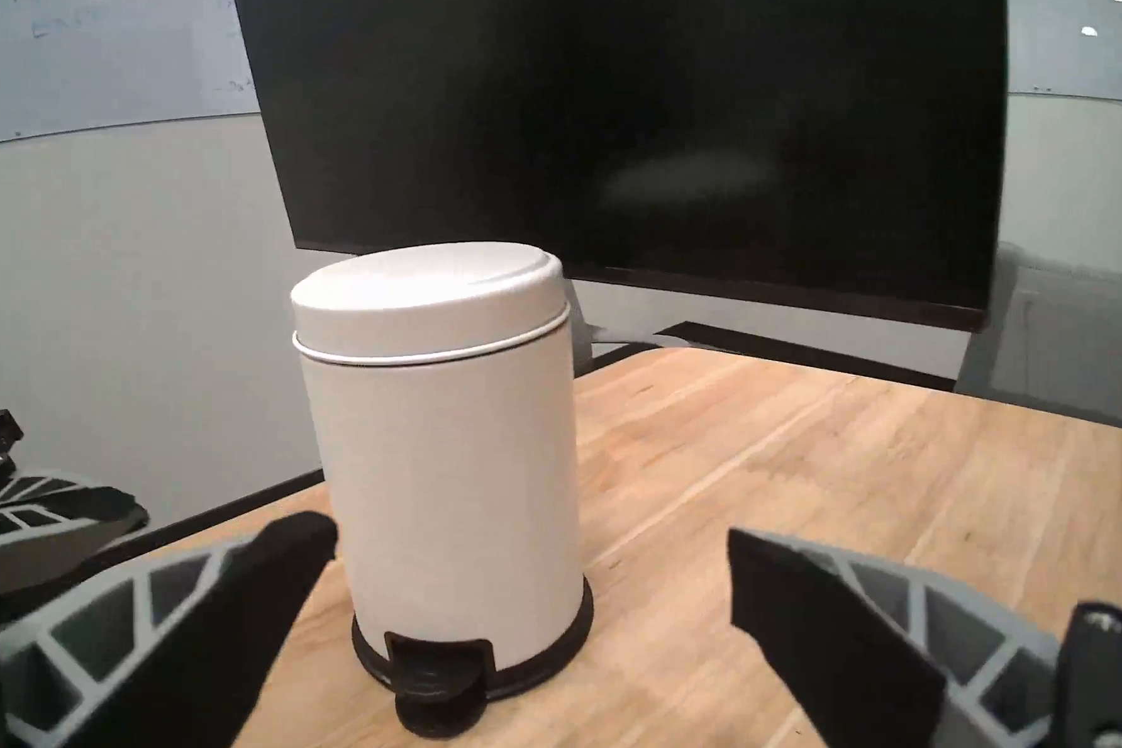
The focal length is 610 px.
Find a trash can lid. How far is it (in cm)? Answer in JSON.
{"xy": [413, 304], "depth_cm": 29.6}
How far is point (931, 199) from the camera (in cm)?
30.7
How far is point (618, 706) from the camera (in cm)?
37.3
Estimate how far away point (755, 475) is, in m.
0.62
